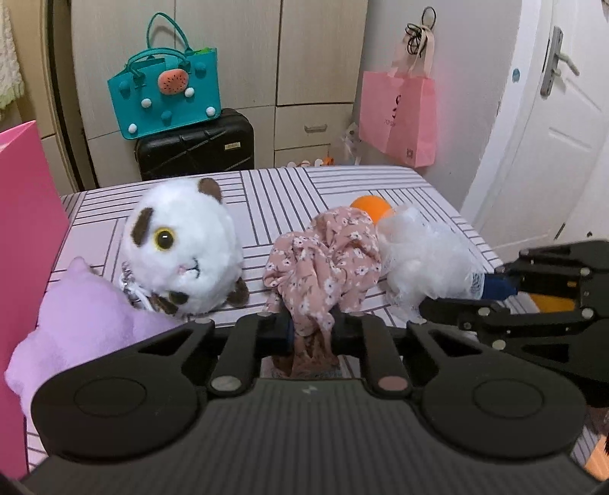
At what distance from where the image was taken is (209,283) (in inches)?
5.27

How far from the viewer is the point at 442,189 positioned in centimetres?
75.8

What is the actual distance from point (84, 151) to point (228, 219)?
1.066 m

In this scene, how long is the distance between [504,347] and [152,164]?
0.807 metres

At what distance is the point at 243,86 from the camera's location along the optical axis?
2.806 ft

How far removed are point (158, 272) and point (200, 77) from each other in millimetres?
690

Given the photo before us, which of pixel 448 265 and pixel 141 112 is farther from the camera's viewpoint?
pixel 141 112

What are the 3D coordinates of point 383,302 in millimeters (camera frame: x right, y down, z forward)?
(51, 45, 185)

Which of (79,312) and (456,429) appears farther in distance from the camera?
(79,312)

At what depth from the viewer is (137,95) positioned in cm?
56.9

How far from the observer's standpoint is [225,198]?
0.836ft

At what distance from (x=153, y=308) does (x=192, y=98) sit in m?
0.688

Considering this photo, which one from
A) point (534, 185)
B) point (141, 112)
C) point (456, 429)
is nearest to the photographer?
point (456, 429)

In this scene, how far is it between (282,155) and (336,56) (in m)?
0.452

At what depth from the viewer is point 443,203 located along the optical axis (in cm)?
29.4

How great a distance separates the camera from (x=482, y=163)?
60.9 centimetres

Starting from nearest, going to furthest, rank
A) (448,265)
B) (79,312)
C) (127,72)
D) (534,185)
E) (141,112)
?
(79,312) → (448,265) → (127,72) → (141,112) → (534,185)

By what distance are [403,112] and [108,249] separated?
0.792 meters

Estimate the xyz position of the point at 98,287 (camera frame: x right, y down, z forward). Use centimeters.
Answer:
(-11.7, 2.9, 12.6)

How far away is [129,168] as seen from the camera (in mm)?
840

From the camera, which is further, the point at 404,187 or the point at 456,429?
the point at 404,187

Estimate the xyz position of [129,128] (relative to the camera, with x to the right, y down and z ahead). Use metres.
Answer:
(-0.477, -0.287, 0.615)

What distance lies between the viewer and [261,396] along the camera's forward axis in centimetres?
5.5
